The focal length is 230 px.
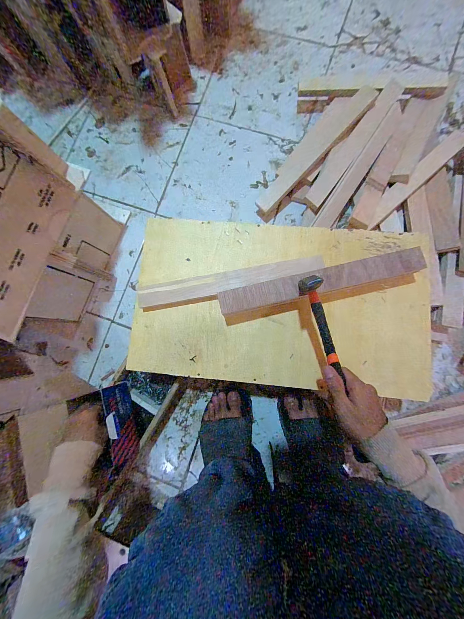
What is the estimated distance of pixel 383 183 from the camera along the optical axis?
50.1 cm

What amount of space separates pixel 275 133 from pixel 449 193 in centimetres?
43.0

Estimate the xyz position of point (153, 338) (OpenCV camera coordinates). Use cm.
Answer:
(-14.8, 5.4, 42.9)

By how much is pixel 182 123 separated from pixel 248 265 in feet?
1.62

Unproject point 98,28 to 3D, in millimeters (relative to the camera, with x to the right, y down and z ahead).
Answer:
(-315, -660, 538)

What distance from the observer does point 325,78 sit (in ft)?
1.98

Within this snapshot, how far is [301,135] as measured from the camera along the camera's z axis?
1.934ft

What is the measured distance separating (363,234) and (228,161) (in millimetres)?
405

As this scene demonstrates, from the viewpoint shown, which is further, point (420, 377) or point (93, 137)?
point (93, 137)

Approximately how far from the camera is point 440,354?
51.5 cm

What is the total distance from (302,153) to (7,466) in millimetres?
1019

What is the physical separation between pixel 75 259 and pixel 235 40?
73.2 cm

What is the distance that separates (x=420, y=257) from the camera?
0.37 metres

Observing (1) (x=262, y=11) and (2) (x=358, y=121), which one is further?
(1) (x=262, y=11)

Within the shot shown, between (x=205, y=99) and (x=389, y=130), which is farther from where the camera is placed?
(x=205, y=99)

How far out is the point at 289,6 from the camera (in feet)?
2.09

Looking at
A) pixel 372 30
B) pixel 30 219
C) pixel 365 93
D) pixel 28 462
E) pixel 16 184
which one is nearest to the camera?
pixel 16 184

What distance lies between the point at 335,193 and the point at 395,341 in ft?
1.12

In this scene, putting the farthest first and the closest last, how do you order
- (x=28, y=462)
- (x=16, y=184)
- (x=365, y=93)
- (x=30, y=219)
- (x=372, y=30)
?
(x=372, y=30), (x=28, y=462), (x=365, y=93), (x=30, y=219), (x=16, y=184)

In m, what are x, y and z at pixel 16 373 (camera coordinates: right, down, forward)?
(-0.498, 0.147, 0.529)

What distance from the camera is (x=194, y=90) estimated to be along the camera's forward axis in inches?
24.81

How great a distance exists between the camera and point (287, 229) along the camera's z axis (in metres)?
0.43

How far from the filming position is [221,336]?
422 millimetres
